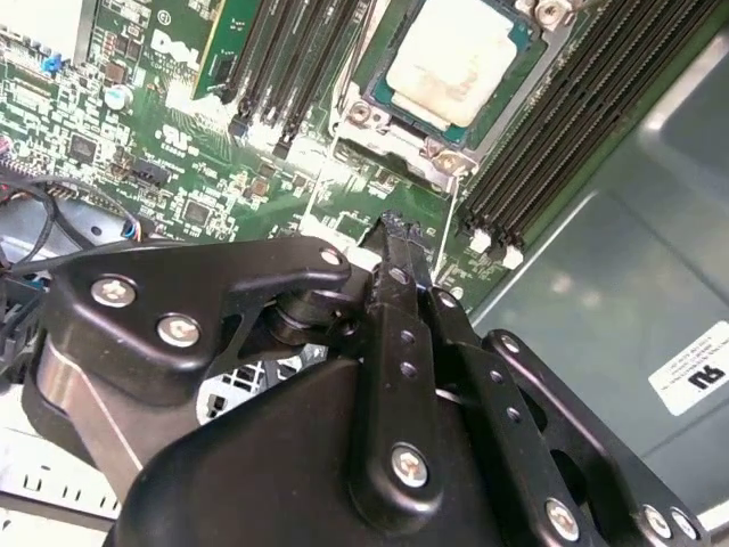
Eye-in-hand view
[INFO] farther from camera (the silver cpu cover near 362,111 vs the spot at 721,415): the silver cpu cover near 362,111
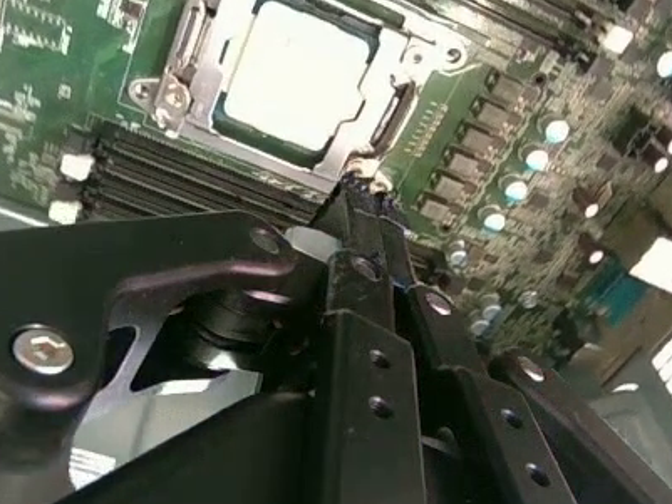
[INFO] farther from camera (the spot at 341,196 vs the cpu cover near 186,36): the cpu cover near 186,36
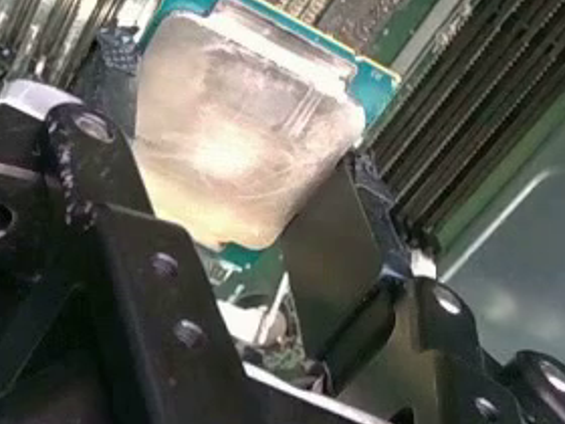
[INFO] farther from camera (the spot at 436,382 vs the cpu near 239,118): the cpu near 239,118
